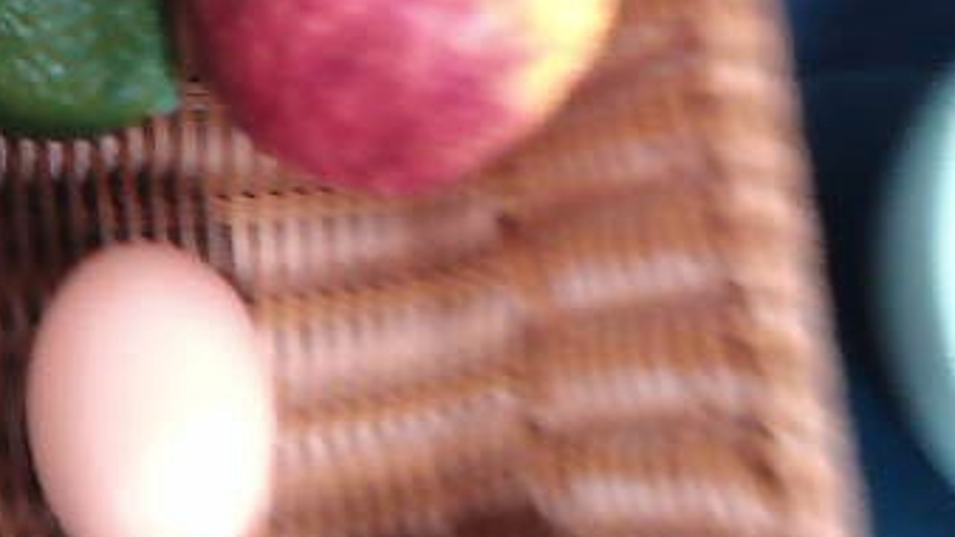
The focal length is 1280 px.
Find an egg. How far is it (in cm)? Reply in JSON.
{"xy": [148, 374], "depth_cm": 21.2}
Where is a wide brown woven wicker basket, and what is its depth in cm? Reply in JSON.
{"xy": [555, 380], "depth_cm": 26.1}
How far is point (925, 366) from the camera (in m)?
0.25
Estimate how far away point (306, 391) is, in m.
0.26
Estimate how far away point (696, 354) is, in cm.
23.5
